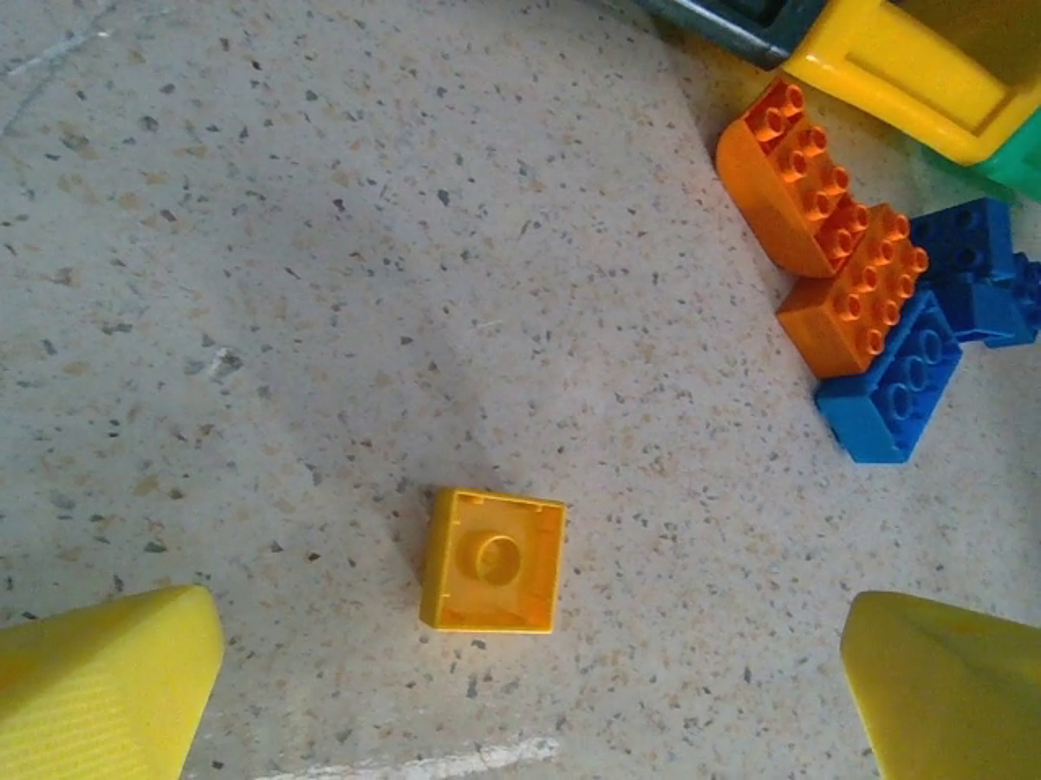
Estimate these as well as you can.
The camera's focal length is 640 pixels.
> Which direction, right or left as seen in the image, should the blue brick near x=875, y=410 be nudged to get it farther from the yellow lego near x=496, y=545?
right
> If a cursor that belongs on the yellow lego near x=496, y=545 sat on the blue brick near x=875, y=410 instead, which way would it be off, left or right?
right
